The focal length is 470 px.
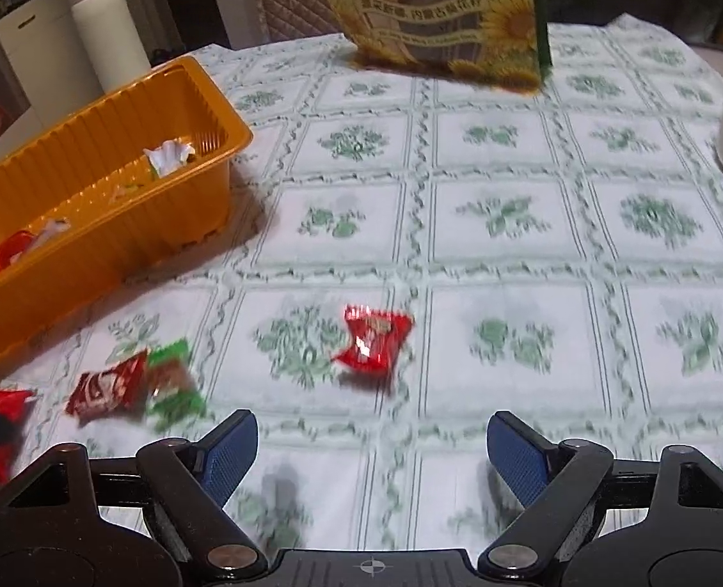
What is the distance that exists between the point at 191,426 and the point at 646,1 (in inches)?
54.34

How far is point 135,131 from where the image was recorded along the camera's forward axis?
37.4 centimetres

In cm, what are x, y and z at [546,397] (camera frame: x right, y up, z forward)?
(7.8, -4.4, 19.0)

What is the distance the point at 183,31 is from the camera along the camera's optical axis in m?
2.751

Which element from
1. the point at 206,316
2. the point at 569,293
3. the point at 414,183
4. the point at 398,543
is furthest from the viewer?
the point at 414,183

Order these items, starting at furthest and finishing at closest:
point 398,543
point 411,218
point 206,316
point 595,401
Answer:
point 411,218
point 206,316
point 595,401
point 398,543

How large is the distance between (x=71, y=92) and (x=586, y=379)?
8.663 ft

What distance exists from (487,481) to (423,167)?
205 mm

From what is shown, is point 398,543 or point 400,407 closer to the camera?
point 398,543

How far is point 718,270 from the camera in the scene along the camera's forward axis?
0.693 feet

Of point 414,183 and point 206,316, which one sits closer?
point 206,316

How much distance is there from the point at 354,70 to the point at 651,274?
32.8cm

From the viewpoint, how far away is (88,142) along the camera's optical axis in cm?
35.9

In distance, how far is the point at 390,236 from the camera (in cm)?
26.7

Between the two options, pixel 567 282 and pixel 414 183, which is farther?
pixel 414 183

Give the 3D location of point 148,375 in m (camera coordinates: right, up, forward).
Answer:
(-0.105, -0.040, 0.218)

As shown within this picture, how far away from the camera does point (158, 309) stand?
0.861 feet

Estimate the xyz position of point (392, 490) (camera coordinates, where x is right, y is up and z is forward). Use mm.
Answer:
(12, -78, 177)

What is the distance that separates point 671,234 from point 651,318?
0.221 feet

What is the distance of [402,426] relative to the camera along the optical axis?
0.194 m

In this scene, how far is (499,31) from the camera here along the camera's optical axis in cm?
32.0

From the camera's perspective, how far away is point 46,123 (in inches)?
73.32

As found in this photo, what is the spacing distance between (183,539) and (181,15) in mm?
3419
